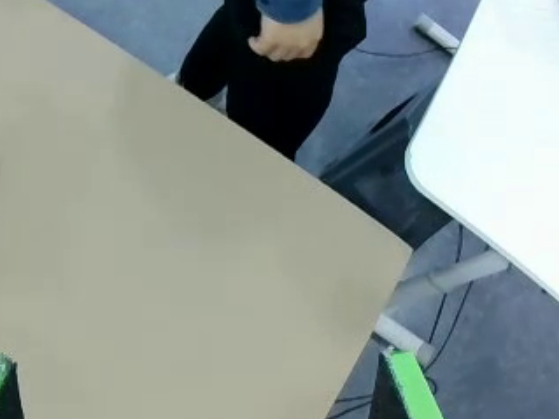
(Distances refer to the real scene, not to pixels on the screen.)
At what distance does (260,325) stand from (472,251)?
1.331m

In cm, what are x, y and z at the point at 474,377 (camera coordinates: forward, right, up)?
(180.7, 59.7, -49.8)

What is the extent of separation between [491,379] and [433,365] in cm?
21.5

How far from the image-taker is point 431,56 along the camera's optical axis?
2.114m

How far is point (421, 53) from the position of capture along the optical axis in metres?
2.105

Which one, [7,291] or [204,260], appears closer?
[7,291]

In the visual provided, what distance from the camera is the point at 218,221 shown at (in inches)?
29.84

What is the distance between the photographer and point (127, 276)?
0.706 meters

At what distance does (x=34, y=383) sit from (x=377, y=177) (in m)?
1.112

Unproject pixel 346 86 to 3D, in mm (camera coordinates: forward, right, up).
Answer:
(1975, 217, 385)

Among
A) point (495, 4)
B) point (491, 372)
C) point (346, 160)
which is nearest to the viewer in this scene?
point (495, 4)

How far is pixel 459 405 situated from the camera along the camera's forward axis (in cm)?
176.8

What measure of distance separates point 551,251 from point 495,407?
105.7 centimetres

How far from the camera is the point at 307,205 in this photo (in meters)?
0.801

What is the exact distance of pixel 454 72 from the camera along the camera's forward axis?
0.954 meters

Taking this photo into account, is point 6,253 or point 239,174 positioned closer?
point 6,253

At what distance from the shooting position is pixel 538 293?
1.958 meters

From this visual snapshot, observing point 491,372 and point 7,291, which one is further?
point 491,372

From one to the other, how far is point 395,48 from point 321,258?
1466 millimetres

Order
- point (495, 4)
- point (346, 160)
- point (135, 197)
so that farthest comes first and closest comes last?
point (346, 160) → point (495, 4) → point (135, 197)

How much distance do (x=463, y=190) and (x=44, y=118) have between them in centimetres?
58.3

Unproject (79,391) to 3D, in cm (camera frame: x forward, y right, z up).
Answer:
(65.2, -21.5, -20.3)

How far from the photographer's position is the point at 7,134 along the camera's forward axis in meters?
0.706
